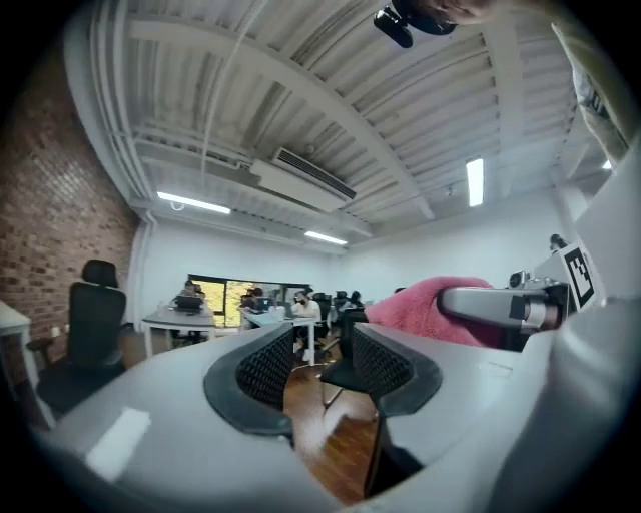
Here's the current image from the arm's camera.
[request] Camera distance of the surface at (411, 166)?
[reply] Around 1.925 m
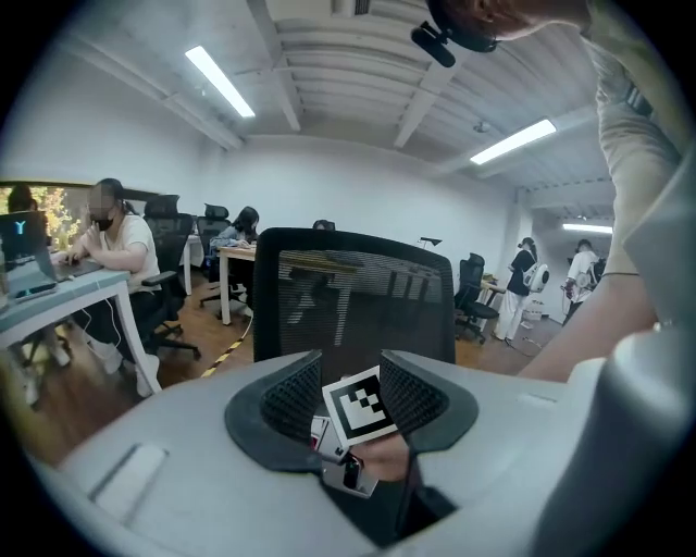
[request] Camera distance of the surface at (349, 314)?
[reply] Around 0.319 m
